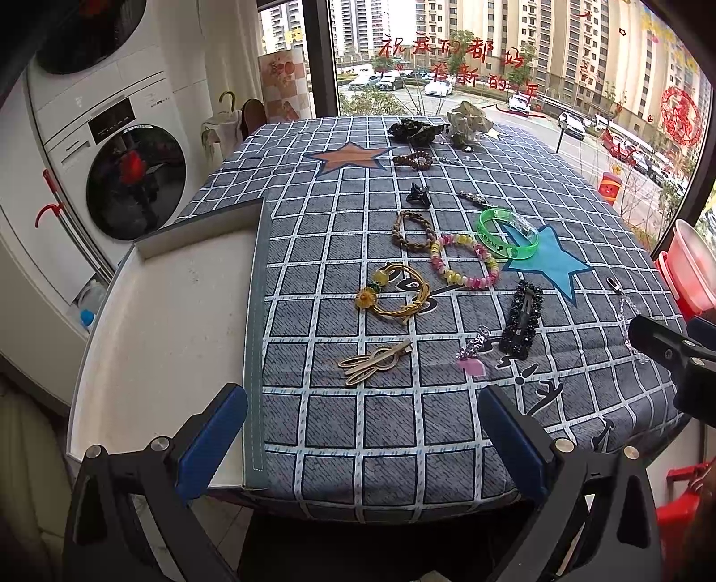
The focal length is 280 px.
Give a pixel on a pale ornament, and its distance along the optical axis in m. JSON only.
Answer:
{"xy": [468, 119], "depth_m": 0.407}

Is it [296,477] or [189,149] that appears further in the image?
[189,149]

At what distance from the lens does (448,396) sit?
0.18m

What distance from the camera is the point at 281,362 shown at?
204mm

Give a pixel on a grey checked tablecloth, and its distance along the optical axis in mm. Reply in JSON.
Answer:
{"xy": [381, 452], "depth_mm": 159}

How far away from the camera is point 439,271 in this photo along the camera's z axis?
0.25 meters

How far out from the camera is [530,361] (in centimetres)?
18.7

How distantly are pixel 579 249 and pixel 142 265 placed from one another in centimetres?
57.9

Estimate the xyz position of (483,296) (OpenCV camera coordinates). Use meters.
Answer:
(0.108, -0.009, 0.228)

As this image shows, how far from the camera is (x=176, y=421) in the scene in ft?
0.56

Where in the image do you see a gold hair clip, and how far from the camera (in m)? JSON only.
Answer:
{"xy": [374, 361], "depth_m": 0.196}

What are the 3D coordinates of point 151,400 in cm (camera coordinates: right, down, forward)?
(-18.3, 8.2, 18.0)

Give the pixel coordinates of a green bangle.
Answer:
(508, 233)

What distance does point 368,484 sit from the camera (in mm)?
147

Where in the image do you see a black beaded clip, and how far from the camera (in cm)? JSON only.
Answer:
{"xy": [522, 320], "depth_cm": 20.4}

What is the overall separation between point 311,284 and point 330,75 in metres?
1.20

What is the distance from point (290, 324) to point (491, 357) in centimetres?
16.3

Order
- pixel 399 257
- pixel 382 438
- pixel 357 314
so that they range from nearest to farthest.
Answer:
pixel 382 438
pixel 357 314
pixel 399 257

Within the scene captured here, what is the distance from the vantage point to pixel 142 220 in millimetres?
857

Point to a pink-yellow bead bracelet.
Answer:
(463, 267)

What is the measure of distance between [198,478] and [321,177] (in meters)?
0.40

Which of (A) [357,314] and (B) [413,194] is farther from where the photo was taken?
(B) [413,194]

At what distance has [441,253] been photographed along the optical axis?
0.26 metres
